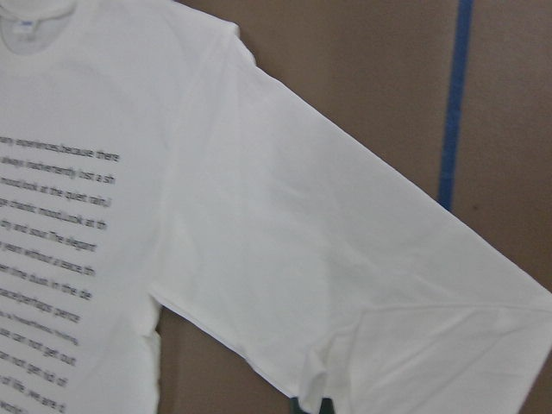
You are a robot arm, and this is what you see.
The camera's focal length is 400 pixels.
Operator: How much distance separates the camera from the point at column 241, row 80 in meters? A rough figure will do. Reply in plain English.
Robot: The distance from the camera to the point at column 241, row 80 is 0.36 m.
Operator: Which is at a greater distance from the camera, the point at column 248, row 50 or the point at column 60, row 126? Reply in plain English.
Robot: Between the point at column 248, row 50 and the point at column 60, row 126, the greater distance from the camera belongs to the point at column 60, row 126.
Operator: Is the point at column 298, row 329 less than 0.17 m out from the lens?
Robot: no
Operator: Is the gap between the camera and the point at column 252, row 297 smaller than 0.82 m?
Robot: yes
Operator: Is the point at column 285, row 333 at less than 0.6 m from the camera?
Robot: yes
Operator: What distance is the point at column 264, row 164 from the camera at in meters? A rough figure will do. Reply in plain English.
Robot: The camera sees the point at column 264, row 164 at a depth of 0.34 m.
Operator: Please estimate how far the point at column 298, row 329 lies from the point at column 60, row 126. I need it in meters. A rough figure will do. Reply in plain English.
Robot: A straight line from the point at column 298, row 329 to the point at column 60, row 126 would be 0.33 m long.
